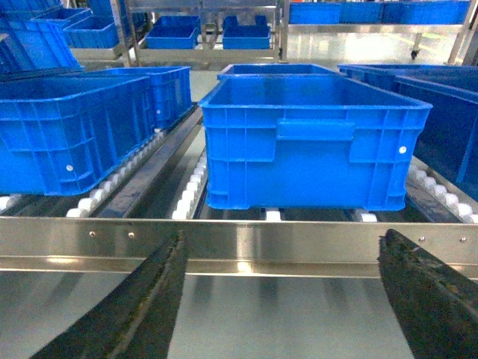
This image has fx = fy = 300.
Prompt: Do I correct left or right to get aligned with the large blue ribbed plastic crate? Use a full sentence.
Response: The side of the gripper that the large blue ribbed plastic crate is on is the right.

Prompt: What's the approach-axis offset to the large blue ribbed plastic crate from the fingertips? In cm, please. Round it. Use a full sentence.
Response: Along the gripper's pointing direction, the large blue ribbed plastic crate lies ahead of the fingertips by 32 centimetres.

